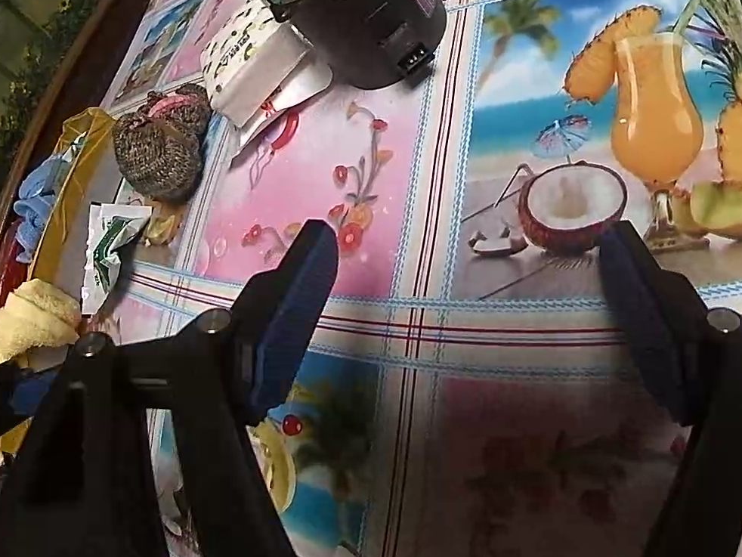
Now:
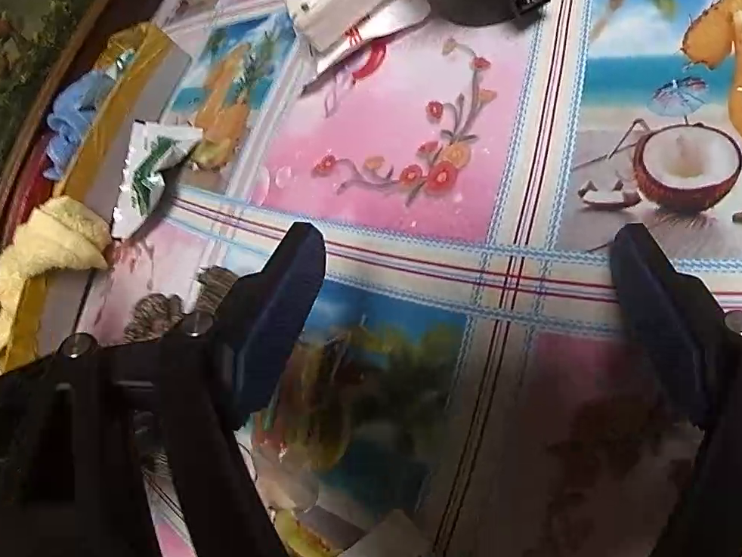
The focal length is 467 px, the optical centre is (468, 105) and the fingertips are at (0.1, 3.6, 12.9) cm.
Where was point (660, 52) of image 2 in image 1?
[543, 94]
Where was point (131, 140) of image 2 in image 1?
[89, 221]
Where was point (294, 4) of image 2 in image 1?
[210, 85]
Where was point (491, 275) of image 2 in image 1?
[396, 327]
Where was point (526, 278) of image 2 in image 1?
[426, 328]
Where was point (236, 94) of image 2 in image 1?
[177, 172]
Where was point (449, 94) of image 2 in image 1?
[352, 157]
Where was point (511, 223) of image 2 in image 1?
[410, 277]
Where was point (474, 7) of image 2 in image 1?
[368, 70]
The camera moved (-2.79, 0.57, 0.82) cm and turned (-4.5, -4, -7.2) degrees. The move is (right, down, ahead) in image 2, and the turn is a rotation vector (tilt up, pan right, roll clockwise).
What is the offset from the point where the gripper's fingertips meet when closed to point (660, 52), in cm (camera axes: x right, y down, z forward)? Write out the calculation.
Same point in image 1: (543, 94)
Lens distortion: too large to triangulate
Depth by eye ~ 15.1 cm
Right of the camera ~ 6.7 cm
Down from the camera ~ -1.8 cm
Offset = (right, down, depth) - fingertips = (6.7, -1.8, 15.1) - (0.1, 3.6, 12.9) = (6.6, -5.4, 2.2) cm
Would the fingertips close on that exact spot? no
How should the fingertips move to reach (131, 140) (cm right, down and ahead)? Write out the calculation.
Same point in image 1: (89, 221)
Lens distortion: too large to triangulate
Depth by eye ~ 24.8 cm
Right of the camera ~ -22.2 cm
Down from the camera ~ 2.3 cm
Offset = (right, down, depth) - fingertips = (-22.2, 2.3, 24.8) - (0.1, 3.6, 12.9) = (-22.3, -1.3, 11.9) cm
Would the fingertips close on that exact spot? no
